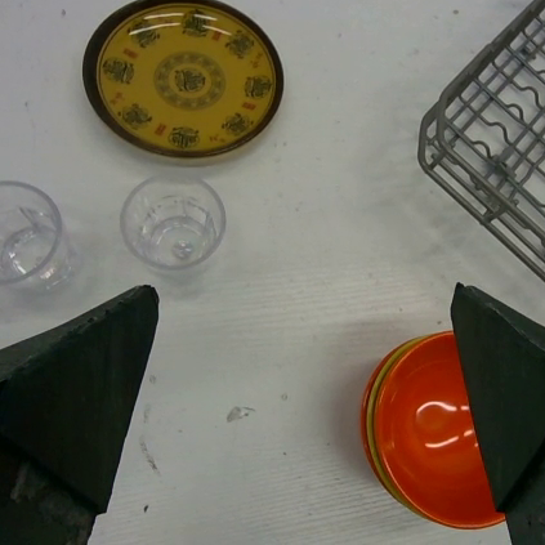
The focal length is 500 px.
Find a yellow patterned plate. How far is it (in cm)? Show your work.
Location: (181, 71)
Edge pixels: (83, 76), (282, 76)
Apparent size = 282 - 83 = 199 px
True size ≈ 15.1 cm
Depth = focal length × true size / apparent size = 500 × 15.1 / 199 = 37.9 cm
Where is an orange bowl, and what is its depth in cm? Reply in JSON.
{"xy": [429, 458], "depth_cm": 31.2}
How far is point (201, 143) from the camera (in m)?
0.384
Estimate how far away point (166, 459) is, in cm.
33.4
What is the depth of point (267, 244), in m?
0.391
